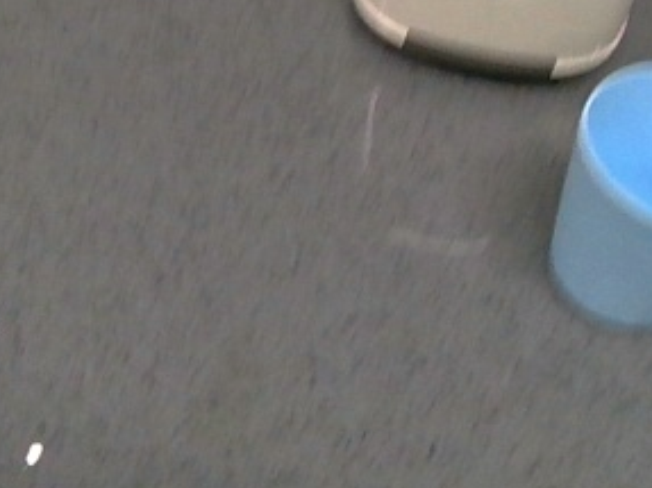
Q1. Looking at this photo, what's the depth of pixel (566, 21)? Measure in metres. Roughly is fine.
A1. 0.40m.

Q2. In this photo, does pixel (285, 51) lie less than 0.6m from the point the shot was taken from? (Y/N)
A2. Y

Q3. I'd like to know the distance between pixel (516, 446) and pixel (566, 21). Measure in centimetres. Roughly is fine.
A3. Roughly 19cm in a straight line.

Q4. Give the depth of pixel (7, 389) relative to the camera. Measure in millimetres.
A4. Approximately 334mm.

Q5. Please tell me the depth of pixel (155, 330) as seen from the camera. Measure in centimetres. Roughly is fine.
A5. Its depth is about 35cm.

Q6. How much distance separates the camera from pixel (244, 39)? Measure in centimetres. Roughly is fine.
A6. Close to 44cm.

